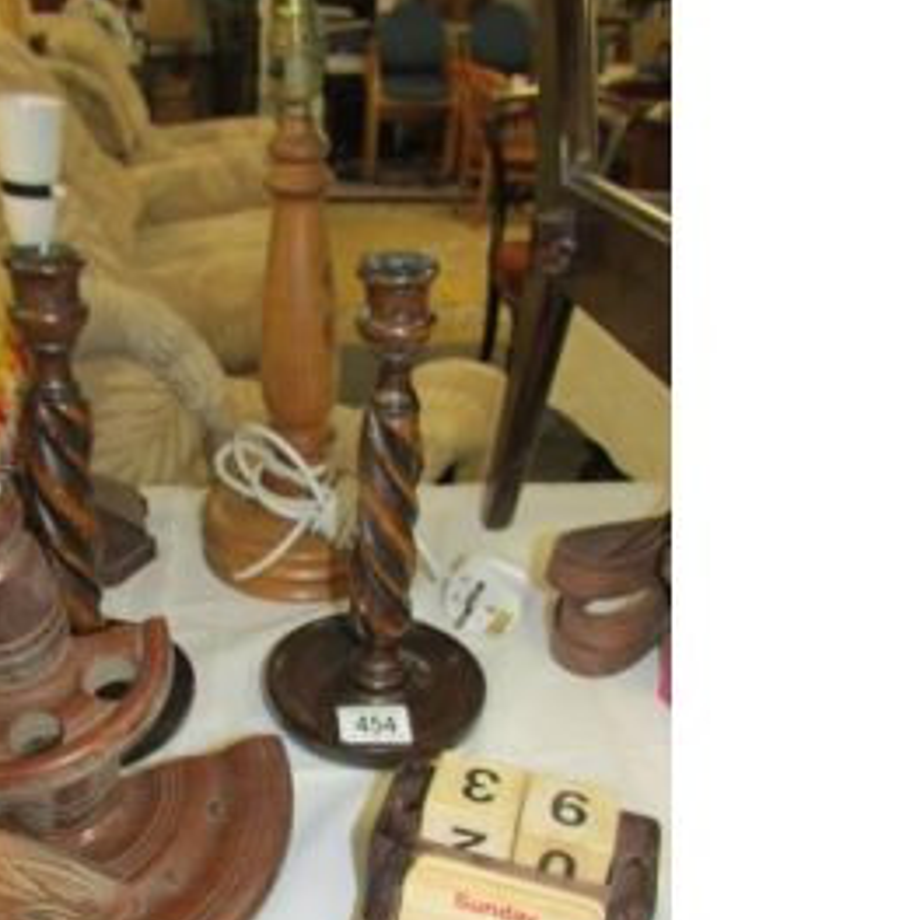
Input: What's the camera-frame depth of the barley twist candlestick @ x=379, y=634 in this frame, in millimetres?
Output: Estimated at 783 mm.
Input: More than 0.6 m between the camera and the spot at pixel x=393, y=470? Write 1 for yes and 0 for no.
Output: 1
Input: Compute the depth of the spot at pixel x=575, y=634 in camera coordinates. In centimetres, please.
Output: Close to 84.4 cm.
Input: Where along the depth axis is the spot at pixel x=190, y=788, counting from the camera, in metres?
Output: Around 0.725 m.
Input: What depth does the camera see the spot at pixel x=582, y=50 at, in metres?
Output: I'd estimate 0.865 m.
